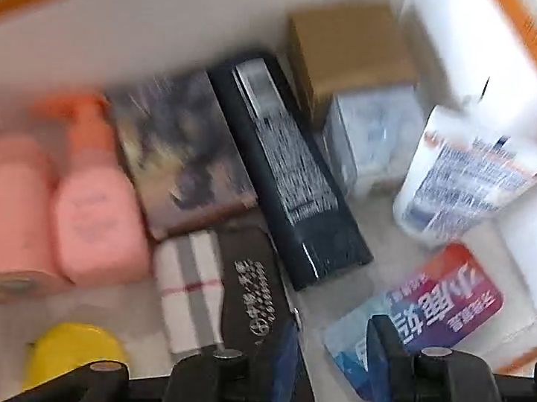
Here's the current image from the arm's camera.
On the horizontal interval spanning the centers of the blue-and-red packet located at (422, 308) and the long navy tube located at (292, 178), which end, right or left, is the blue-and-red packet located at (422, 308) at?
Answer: Right.
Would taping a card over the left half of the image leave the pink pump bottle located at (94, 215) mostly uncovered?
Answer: No.
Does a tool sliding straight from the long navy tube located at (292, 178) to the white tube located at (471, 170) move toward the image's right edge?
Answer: Yes.
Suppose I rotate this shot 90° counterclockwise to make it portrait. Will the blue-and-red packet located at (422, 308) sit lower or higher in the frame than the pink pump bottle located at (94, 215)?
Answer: Higher.
